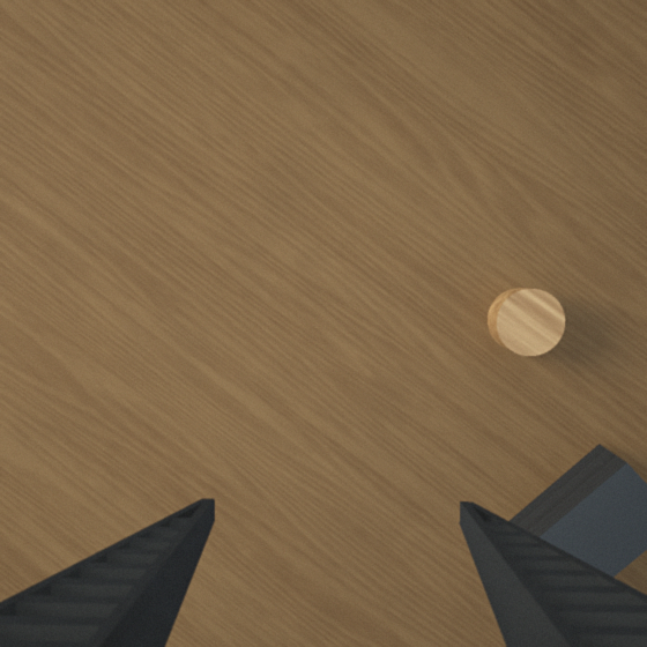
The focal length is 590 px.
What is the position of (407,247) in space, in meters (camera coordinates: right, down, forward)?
(0.046, -0.042, 0.327)

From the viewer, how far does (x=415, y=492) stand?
338 millimetres

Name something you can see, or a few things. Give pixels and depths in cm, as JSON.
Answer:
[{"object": "cylinder", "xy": [526, 321], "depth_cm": 30.7}, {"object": "block", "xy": [593, 512], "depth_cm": 30.0}]

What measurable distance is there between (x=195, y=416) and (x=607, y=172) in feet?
0.865

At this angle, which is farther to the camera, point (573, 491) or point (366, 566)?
point (366, 566)

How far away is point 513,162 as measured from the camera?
1.052 ft

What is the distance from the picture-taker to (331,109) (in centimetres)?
32.3

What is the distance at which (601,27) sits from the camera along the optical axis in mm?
313

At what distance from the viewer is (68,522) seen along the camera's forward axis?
1.145 feet

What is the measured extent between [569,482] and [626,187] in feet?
0.532

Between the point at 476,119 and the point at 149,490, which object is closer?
the point at 476,119

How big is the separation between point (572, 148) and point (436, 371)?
5.54 inches

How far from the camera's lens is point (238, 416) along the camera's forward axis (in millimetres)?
339

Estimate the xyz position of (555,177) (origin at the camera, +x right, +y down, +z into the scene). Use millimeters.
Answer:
(125, -79, 320)

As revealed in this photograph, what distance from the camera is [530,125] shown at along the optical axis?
319 millimetres

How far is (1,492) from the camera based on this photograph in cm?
35.0

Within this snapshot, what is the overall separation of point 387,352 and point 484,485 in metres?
0.094

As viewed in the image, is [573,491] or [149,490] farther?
[149,490]
